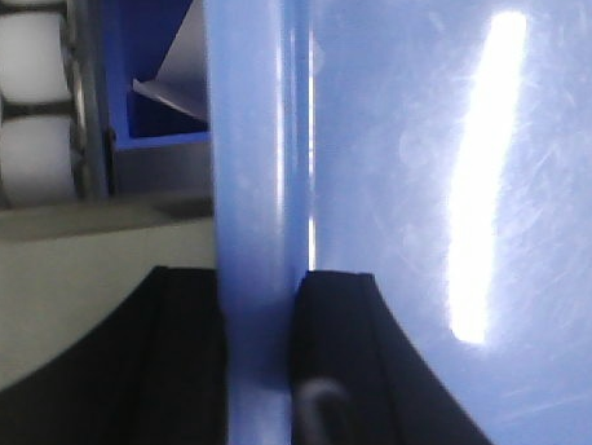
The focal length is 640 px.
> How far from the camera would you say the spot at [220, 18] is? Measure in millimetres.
96
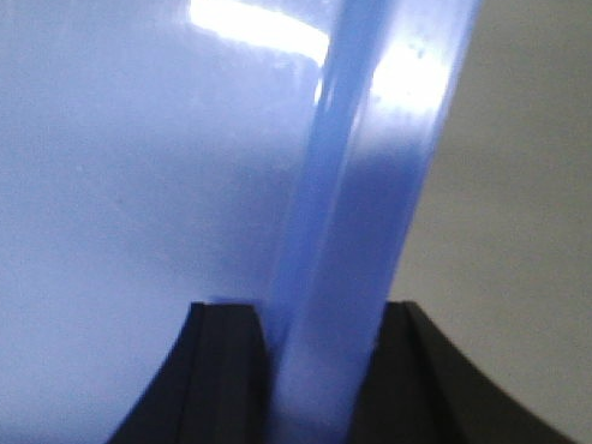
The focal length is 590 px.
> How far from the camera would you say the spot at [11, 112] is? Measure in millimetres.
133
